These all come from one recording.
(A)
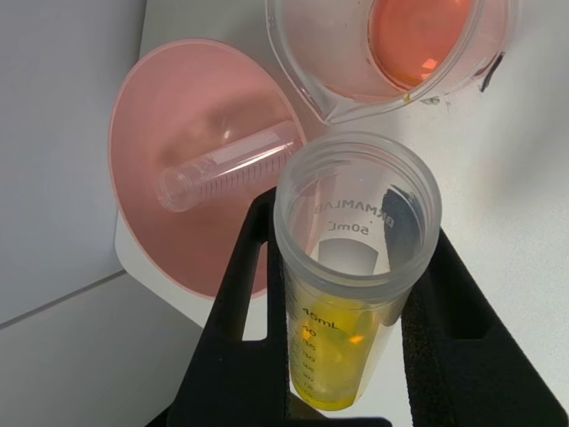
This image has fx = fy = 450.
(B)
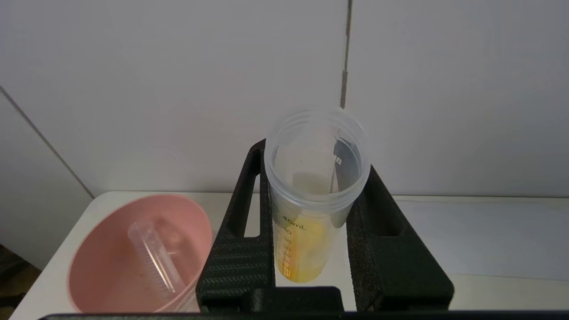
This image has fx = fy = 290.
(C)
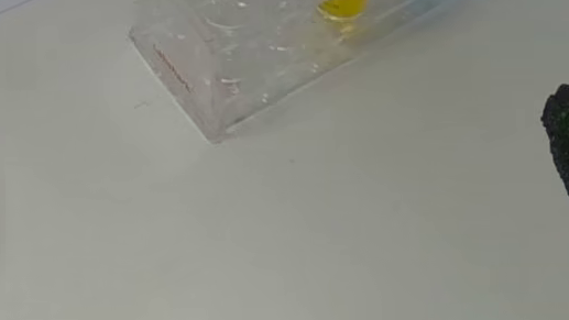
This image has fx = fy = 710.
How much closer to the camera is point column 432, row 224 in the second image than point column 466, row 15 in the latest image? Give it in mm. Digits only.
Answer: 63
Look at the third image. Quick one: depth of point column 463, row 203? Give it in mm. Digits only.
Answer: 377
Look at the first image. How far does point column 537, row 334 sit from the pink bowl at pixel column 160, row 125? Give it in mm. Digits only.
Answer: 271
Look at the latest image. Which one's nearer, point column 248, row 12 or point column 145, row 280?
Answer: point column 145, row 280
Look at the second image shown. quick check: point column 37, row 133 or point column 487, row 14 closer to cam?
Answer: point column 487, row 14
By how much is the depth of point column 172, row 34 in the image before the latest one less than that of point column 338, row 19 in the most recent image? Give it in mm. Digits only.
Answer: 105
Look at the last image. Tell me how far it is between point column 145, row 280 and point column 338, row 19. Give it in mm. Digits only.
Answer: 173
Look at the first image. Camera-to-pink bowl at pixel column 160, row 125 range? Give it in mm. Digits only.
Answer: 303
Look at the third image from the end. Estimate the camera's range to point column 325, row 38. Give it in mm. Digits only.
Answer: 212
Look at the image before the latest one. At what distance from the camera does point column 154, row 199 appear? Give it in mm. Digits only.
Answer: 363
